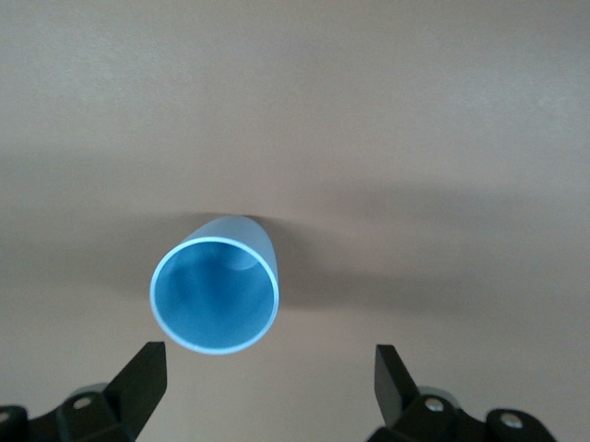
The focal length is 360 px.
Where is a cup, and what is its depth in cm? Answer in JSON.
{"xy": [214, 289], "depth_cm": 29.0}
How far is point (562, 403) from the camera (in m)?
0.364
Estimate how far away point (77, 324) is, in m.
0.332
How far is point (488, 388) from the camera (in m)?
0.358
